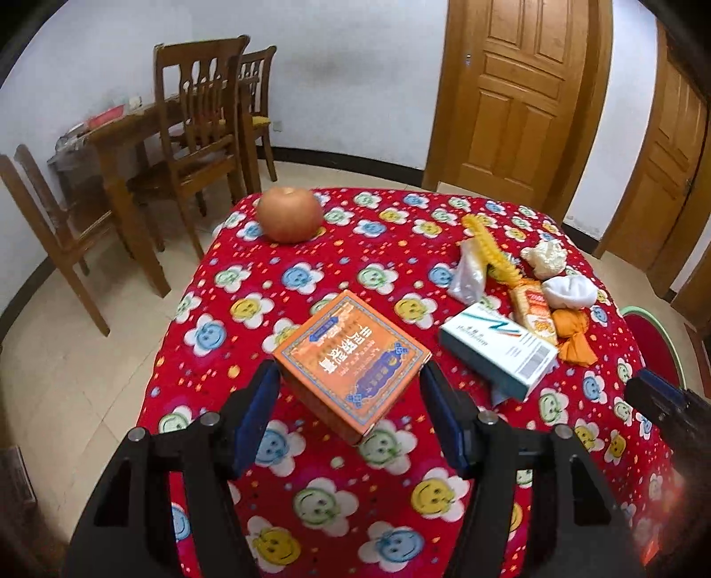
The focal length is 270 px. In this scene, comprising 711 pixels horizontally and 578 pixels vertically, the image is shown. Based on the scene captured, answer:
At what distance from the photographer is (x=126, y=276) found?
1045 millimetres

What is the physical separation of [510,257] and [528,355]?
0.529 ft

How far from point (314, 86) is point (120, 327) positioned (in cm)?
177.0

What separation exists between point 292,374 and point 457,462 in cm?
6.5

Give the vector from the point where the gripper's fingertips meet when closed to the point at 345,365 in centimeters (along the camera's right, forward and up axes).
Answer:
(-0.2, -3.3, 0.9)

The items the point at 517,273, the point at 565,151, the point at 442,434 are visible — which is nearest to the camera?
the point at 442,434

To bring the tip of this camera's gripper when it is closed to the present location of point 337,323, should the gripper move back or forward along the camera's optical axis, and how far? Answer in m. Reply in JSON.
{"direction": "back", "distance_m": 0.022}

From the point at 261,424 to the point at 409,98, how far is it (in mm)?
1729

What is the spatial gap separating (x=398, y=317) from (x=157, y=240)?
140.6 centimetres

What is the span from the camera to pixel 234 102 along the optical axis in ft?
2.64

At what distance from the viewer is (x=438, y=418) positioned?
0.288ft

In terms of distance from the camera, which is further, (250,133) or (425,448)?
(250,133)

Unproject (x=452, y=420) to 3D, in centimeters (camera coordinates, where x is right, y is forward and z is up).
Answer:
(3.2, 7.6, -4.0)

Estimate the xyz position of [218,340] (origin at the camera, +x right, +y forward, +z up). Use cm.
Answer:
(-11.2, 20.6, -3.8)

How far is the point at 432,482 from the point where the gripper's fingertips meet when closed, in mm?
101

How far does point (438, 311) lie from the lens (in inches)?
9.43

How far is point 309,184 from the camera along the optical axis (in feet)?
5.33

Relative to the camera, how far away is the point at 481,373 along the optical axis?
0.18m

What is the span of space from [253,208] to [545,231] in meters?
0.46

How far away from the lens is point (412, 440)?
6.34 inches

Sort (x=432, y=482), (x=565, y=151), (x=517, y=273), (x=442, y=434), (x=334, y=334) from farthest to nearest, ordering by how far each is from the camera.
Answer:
1. (x=565, y=151)
2. (x=517, y=273)
3. (x=432, y=482)
4. (x=334, y=334)
5. (x=442, y=434)

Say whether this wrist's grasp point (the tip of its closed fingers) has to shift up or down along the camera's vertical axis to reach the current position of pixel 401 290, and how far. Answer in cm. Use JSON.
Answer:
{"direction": "up", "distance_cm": 3.8}

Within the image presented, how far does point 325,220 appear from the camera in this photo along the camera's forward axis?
0.34 meters

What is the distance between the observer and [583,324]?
0.20m

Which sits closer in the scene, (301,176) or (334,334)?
(334,334)

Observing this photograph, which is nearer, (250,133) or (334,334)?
(334,334)

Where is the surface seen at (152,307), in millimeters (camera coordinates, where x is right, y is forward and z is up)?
(-855, 942, -57)
